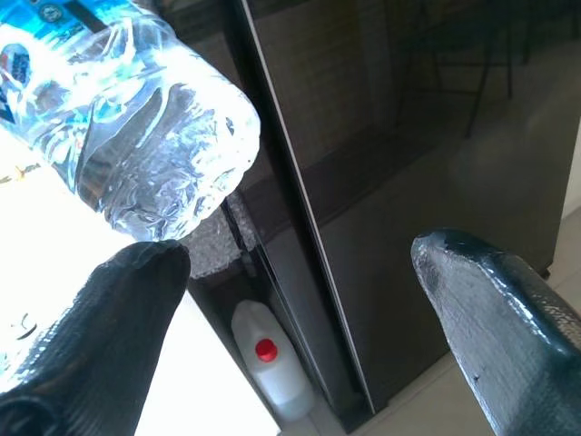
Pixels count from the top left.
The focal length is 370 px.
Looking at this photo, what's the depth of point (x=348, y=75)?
363 mm
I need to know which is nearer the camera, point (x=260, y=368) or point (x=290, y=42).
point (x=290, y=42)
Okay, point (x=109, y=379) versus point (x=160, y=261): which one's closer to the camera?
point (x=109, y=379)
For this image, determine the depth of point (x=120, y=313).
67 mm
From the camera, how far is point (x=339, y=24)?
337 mm
